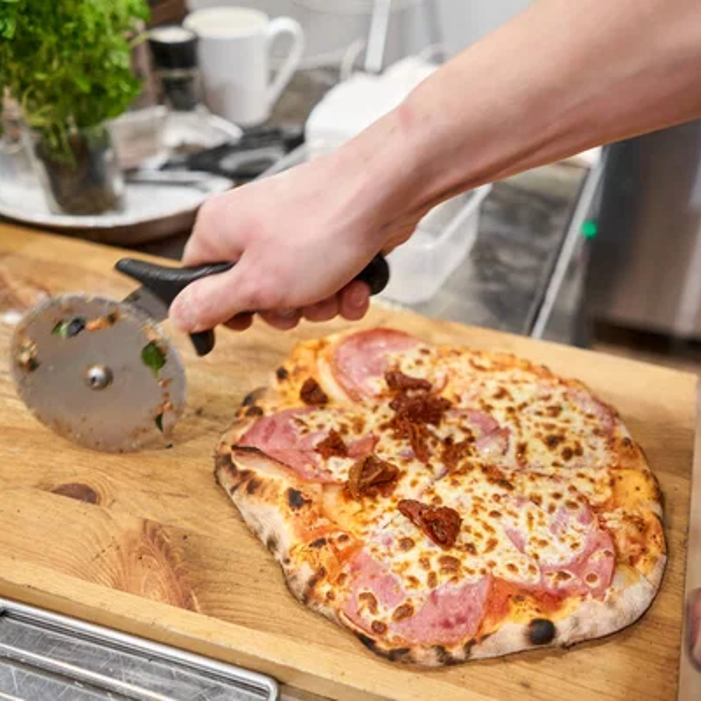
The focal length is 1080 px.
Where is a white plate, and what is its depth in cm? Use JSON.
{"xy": [121, 226], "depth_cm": 90.0}
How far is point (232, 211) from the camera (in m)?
0.66
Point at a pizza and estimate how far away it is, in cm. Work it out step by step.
Pixel: (444, 496)
Edges: (230, 430), (661, 566)
Apparent size = sqrt((661 - 230)**2 + (566 - 430)**2) = 452 px
True size ~ 28.3 cm
Depth = focal length * true size / apparent size = 1080 * 28.3 / 452 = 67.6 cm
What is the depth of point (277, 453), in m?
0.69
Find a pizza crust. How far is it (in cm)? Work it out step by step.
Pixel: (325, 559)
Edges: (216, 475), (658, 587)
Apparent size = sqrt((658 - 216)**2 + (587 - 475)**2) = 456 px
True size ~ 27.6 cm
Depth = focal length * true size / apparent size = 1080 * 27.6 / 456 = 65.4 cm
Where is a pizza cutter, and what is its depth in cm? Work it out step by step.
Pixel: (116, 358)
Edges: (21, 400), (379, 256)
Apparent size = sqrt((379 - 21)**2 + (400 - 256)**2) = 386 px
True size ~ 24.8 cm
Depth = focal length * true size / apparent size = 1080 * 24.8 / 386 = 69.4 cm
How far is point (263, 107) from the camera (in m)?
1.15
